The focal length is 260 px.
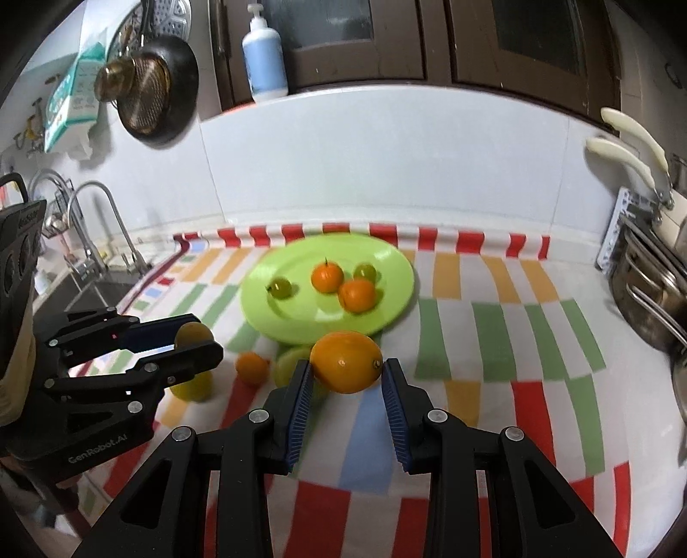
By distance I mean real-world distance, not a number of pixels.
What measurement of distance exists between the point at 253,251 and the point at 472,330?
0.365m

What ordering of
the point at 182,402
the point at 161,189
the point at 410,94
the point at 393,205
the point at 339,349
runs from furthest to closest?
the point at 161,189 → the point at 393,205 → the point at 410,94 → the point at 182,402 → the point at 339,349

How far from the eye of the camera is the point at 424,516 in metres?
0.134

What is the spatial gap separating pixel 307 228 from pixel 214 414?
0.993 ft

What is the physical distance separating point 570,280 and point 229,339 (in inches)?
19.42

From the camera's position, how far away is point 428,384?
0.223 metres

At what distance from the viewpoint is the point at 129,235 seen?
0.523 metres

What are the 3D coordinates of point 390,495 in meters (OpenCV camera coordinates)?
(0.032, 0.147, 0.151)

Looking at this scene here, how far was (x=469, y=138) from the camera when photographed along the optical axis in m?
0.287

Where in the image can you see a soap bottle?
(265, 56)

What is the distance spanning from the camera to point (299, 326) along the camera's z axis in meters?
0.282

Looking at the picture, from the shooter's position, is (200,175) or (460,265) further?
(200,175)

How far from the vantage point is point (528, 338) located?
9.57 inches

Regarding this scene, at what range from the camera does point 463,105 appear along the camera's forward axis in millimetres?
259

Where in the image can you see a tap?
(89, 249)

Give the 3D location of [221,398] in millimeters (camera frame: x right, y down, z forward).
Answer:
(-125, 102, 226)

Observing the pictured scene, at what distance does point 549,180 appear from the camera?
0.287m

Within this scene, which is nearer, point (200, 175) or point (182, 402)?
point (182, 402)

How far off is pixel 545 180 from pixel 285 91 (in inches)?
16.59
